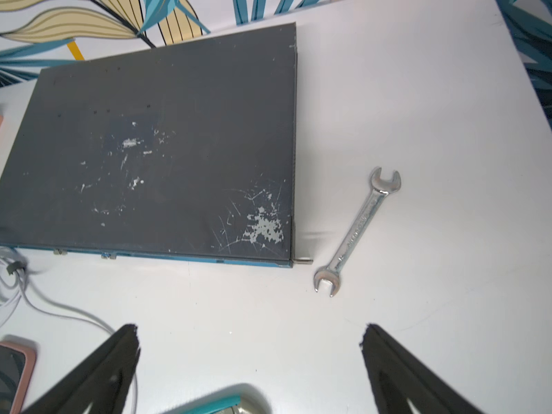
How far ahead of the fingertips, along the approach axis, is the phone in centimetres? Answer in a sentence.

Ignoring sideways offset, the phone is ahead of the fingertips along the approach axis by 10.8 centimetres.

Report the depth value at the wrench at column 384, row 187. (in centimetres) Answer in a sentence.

Judging by eye, the wrench is 25.6 centimetres from the camera.

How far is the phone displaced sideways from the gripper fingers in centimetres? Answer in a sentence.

In the left-right direction, the phone is displaced from the claw by 31.3 centimetres left.

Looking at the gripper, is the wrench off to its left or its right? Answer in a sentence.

For alignment with the wrench, the direction of travel is right.

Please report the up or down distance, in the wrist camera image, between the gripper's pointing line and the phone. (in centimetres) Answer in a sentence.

In the wrist view, the vertical jog that puts the tool tip in line with the phone is 22.9 centimetres down.

